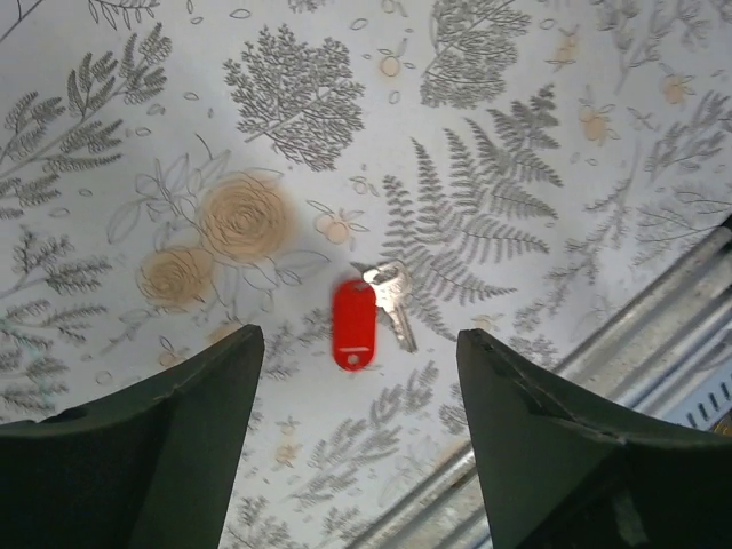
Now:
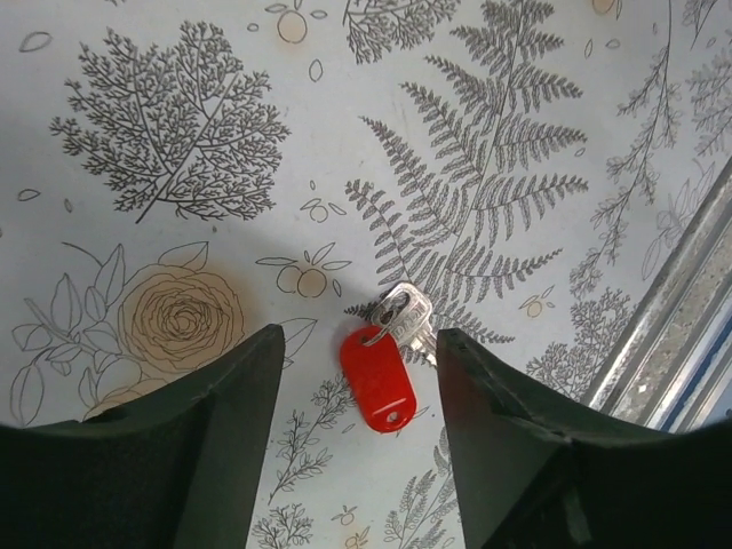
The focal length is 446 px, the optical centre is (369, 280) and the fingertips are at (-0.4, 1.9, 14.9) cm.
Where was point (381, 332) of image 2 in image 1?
[369, 290]
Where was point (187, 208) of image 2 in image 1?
[280, 146]
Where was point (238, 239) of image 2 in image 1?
[302, 181]
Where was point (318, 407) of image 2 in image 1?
[303, 326]
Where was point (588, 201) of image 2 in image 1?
[545, 263]
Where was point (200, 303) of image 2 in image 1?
[260, 212]
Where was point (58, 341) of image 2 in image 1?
[161, 196]
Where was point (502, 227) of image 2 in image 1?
[479, 253]
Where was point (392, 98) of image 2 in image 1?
[435, 134]
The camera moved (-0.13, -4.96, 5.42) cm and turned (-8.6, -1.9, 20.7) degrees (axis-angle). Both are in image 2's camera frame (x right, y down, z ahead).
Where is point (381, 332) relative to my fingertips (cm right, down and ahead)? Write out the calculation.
Same point in image 1: (369, 290)
Lens distortion: small
Without the rotation = (369, 290) rotated by (8.6, 1.9, -20.7) degrees = (375, 221)
Parallax in y = 221 - 332 = -111 px
Pixels from centre = 221 - 280 = -59 px
Depth = (focal length * move down - pixels from centre * move ahead) / parallax = (446 * (-4.96) - (-59) * 5.42) / (-111) = (-2212.16 - (-319.78)) / (-111) = -1892.38 / (-111) = 17.0 cm
Right of the camera = (x - centre x) * depth / focal length = (381 - 369) * 17.0 / 446 = 0.5 cm
Down from the camera = (y - centre y) * depth / focal length = (332 - 280) * 17.0 / 446 = 2.0 cm
From the fingertips = (right, down, depth) - fingertips = (0.5, 2.0, 17.0) - (-0.4, 1.9, 14.9) = (0.9, 0.1, 2.1) cm
Would closing now pinch that exact spot? maybe
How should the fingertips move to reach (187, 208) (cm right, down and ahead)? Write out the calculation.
Same point in image 1: (280, 146)
Lens distortion: small
Without the rotation = (280, 146) rotated by (8.6, 1.9, -20.7) degrees = (235, 112)
Parallax in y = 112 - 208 = -96 px
Pixels from centre = 112 - 280 = -168 px
Depth = (focal length * move down - pixels from centre * move ahead) / parallax = (446 * (-4.96) - (-168) * 5.42) / (-96) = (-2212.16 - (-910.56)) / (-96) = -1301.6 / (-96) = 13.6 cm
Right of the camera = (x - centre x) * depth / focal length = (187 - 369) * 13.6 / 446 = -5.5 cm
Down from the camera = (y - centre y) * depth / focal length = (208 - 280) * 13.6 / 446 = -2.2 cm
From the fingertips = (right, down, depth) - fingertips = (-5.5, -2.2, 13.6) - (-0.4, 1.9, 14.9) = (-5.1, -4.1, -1.3) cm
Would closing now pinch that exact spot? no
